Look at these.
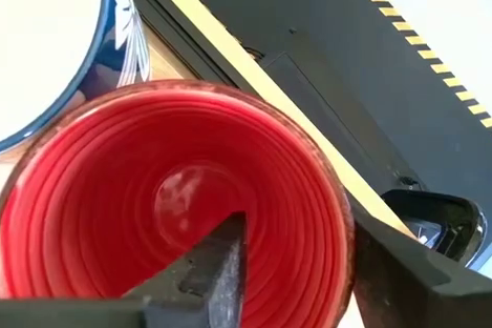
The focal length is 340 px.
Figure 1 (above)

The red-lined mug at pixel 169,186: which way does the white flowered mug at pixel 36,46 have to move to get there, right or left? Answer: Right
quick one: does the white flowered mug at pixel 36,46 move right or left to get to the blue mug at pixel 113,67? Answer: Right
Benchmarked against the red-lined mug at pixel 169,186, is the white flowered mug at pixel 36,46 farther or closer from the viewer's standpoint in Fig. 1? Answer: Closer
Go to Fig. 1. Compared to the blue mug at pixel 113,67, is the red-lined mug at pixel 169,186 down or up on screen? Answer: Down
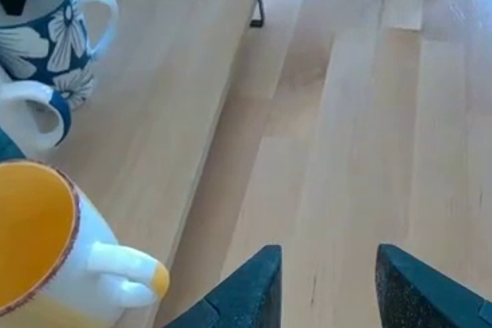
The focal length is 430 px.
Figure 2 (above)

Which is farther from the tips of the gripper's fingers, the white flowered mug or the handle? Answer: The white flowered mug
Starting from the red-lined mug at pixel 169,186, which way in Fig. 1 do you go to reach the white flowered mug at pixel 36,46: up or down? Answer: Up
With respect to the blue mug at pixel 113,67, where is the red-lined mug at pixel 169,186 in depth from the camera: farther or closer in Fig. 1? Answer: Farther
